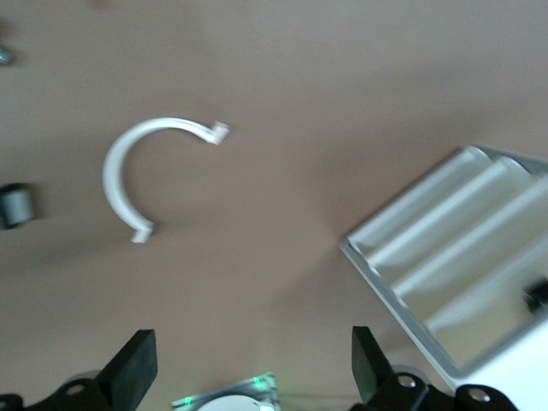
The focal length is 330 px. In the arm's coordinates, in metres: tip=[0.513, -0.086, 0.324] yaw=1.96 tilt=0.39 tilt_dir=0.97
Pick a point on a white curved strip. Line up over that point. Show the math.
White curved strip: at (113, 179)
Going straight down, the gripper lands at: (215, 161)
Offset right in the image ≈ -0.129 m
Offset up in the image ≈ -0.007 m
Image right, in the arm's axes = (cos(yaw), sin(yaw)) = (cos(1.96), sin(1.96)) = (-0.379, 0.925)
Image up, in the arm's axes = (-sin(yaw), cos(yaw)) = (-0.925, -0.379)
Move = offset right × image right + offset up × image up = -0.129 × (-0.379, 0.925) + (-0.007) × (-0.925, -0.379) = (0.055, -0.117) m
Goal = tip + move = (0.513, -0.086) + (0.055, -0.117) = (0.568, -0.203) m
Length of the move = √(0.055² + (-0.117)²) = 0.129 m
Lined up before moving (within 0.02 m)? 0.129 ≥ 0.02, so no
